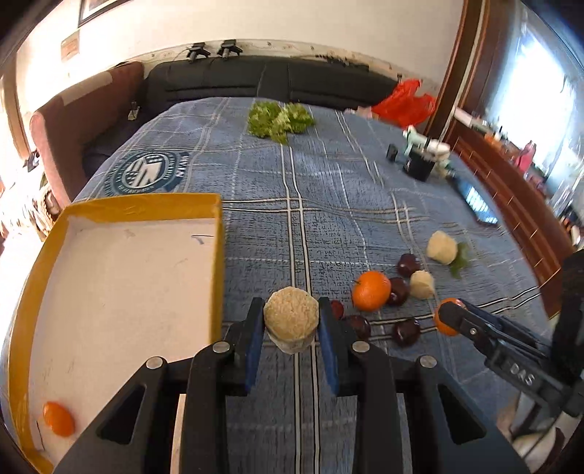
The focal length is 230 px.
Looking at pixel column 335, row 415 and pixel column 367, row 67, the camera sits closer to pixel column 335, row 415.
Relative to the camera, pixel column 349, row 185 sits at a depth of 12 in.
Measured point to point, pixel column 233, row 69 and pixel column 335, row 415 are 60 in apart.
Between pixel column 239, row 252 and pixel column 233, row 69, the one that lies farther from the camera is pixel column 233, row 69.
